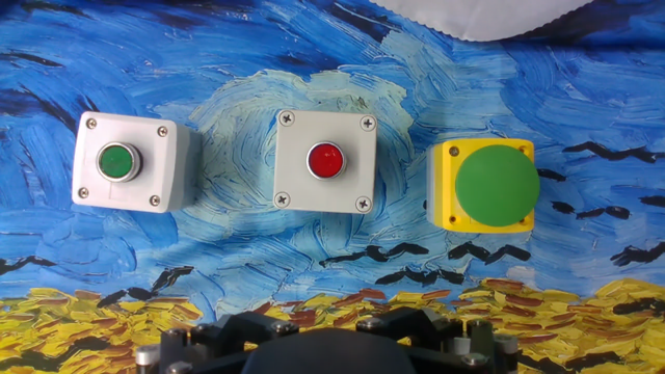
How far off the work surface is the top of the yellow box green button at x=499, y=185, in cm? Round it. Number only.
8
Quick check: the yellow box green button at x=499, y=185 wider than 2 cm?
yes
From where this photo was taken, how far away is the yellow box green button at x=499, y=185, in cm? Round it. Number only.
34
